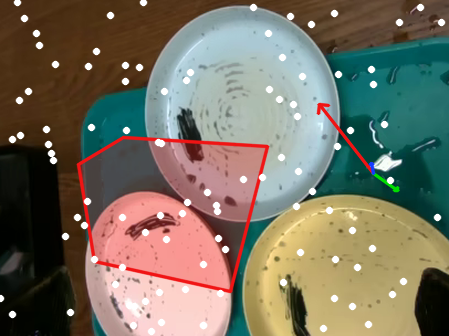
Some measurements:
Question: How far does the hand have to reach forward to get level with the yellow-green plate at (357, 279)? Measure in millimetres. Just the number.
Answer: 156

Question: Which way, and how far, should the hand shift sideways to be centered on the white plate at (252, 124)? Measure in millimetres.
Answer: 7 right

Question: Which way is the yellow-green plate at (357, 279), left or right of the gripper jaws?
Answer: right

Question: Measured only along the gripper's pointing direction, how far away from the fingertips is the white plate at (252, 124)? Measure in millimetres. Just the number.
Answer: 236

